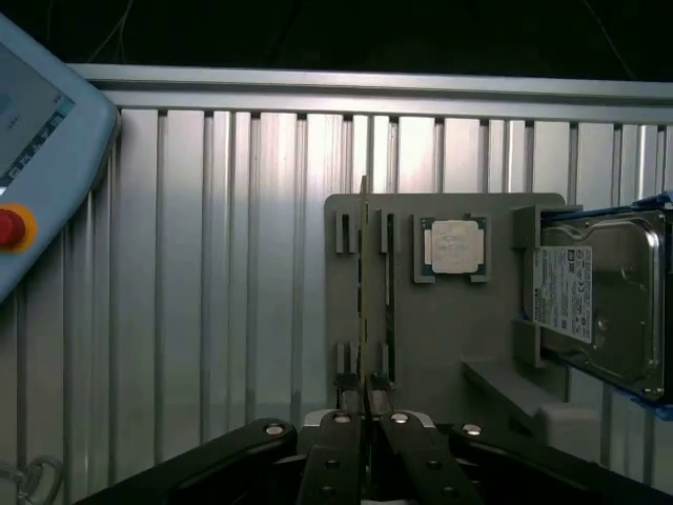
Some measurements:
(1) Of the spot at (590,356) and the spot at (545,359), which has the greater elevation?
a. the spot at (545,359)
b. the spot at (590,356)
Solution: b. the spot at (590,356)
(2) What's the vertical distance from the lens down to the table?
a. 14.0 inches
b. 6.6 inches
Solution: a. 14.0 inches
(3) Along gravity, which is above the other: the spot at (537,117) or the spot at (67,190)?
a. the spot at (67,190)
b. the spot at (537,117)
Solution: a. the spot at (67,190)
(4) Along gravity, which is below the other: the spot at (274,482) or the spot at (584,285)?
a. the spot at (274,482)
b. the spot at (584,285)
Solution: b. the spot at (584,285)
